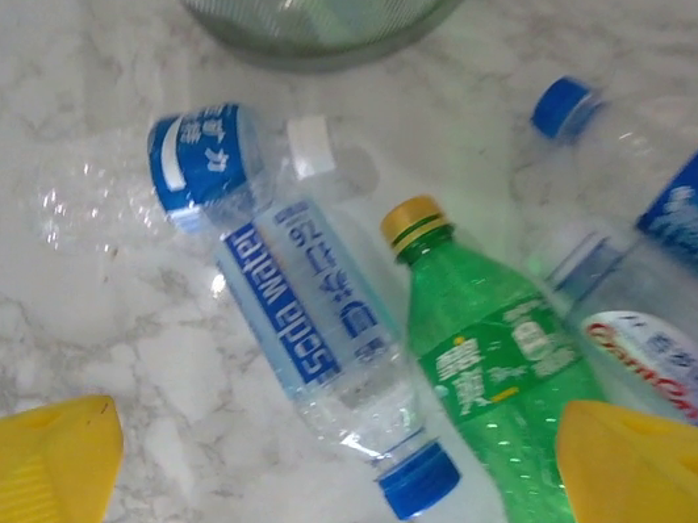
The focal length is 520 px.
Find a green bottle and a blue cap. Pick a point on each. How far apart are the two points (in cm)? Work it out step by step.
Green bottle: at (498, 356), depth ≈ 19.2 cm
Blue cap: at (425, 477), depth ≈ 20.3 cm
Gap in the image plane ≈ 5.7 cm
Depth gap = 20.3 - 19.2 = 1.1 cm
Straight-line distance = sqrt(gap in the image plane^2 + depth gap^2) = sqrt(5.7^2 + 1.1^2) = 5.8 cm
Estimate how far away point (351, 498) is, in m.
0.244
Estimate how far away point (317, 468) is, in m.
0.251
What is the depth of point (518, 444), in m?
0.188
